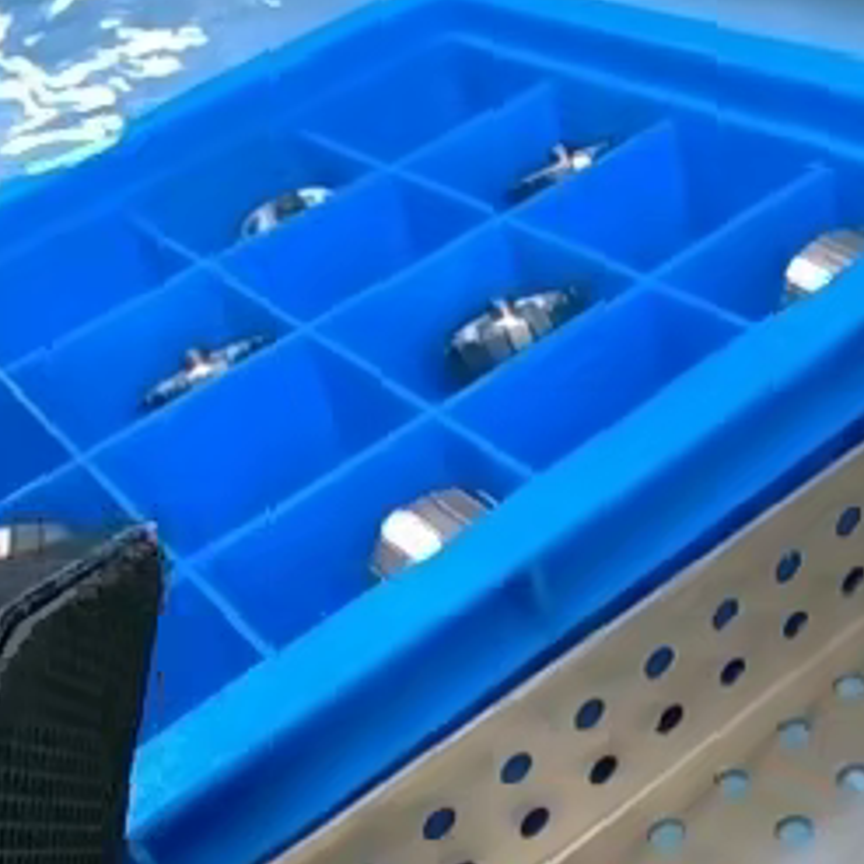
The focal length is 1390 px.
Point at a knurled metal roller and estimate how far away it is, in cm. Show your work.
Position in the image: (512, 323)
Edges: (448, 363), (566, 288)
Size in pixels = √((566 - 448)² + (363 - 288)²) = 140 px
True size ≈ 3.1 cm
Distance = focal length × true size / size in pixels = 1390 × 3.1 / 140 = 30.8 cm
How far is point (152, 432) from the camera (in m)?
0.289
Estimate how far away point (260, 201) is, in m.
0.395
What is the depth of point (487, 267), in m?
0.322
